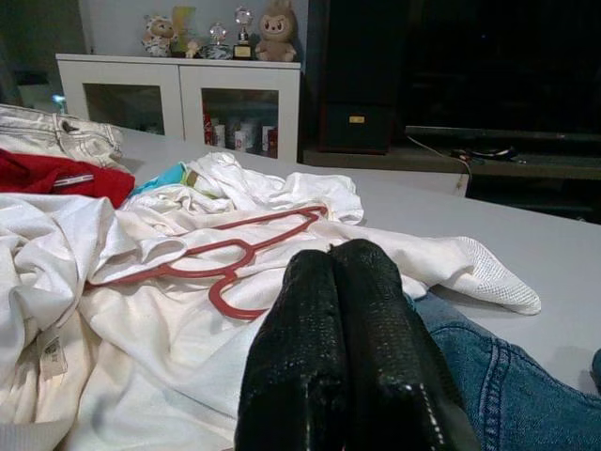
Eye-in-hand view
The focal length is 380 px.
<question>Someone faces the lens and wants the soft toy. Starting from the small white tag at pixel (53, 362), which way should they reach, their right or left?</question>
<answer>Left.</answer>
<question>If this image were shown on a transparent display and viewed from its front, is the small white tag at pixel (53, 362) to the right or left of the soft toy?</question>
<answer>Left.</answer>
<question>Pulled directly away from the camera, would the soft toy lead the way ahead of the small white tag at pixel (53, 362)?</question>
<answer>Yes.</answer>
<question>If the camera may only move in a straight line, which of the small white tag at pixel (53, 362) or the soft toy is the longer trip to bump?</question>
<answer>The soft toy.</answer>
